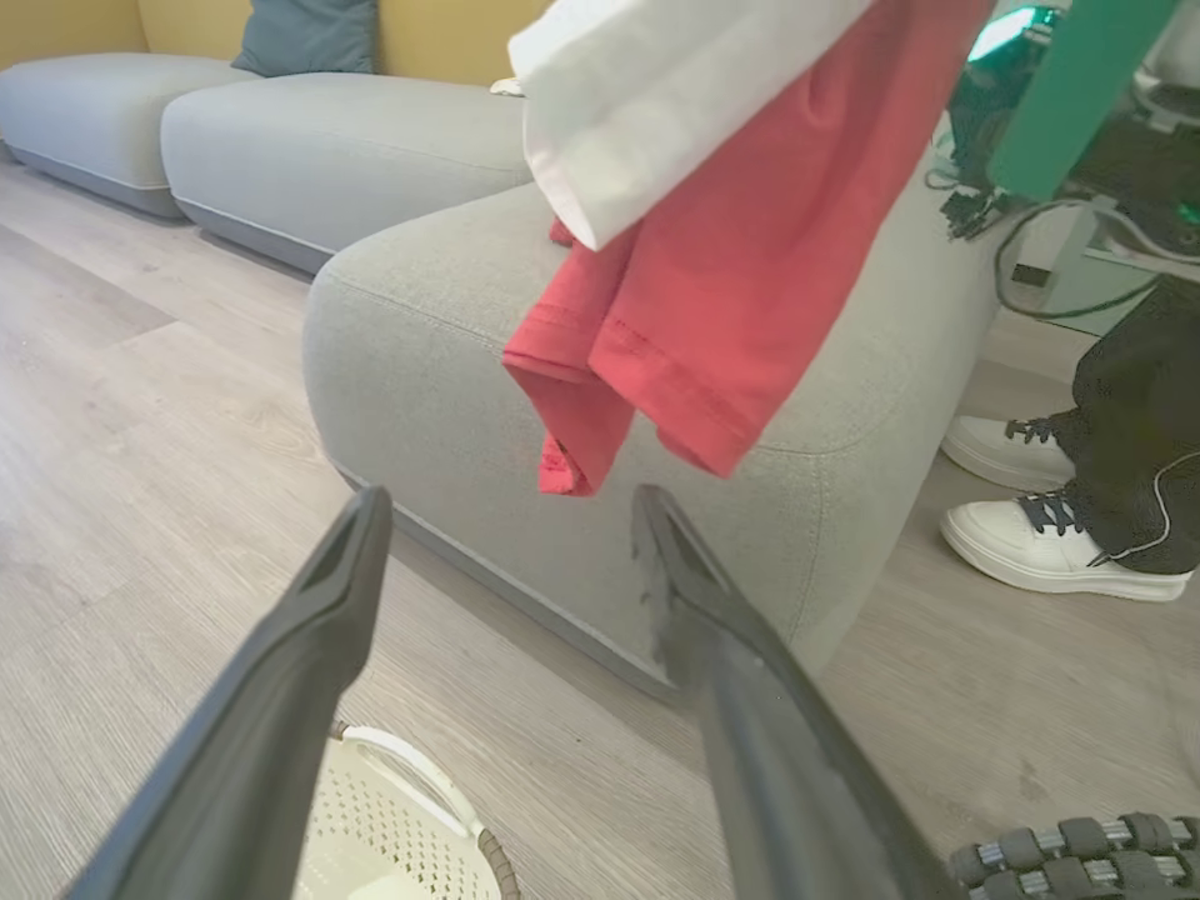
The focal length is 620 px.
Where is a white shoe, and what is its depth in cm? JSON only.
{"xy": [1018, 539], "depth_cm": 71.5}
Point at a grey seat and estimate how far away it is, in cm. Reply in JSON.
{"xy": [424, 295], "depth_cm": 52.2}
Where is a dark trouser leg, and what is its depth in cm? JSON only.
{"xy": [1196, 376], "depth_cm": 55.3}
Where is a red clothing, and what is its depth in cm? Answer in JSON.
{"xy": [674, 329], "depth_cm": 17.8}
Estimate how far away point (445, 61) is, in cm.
156.7
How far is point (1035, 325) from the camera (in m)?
1.248
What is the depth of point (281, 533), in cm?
76.9
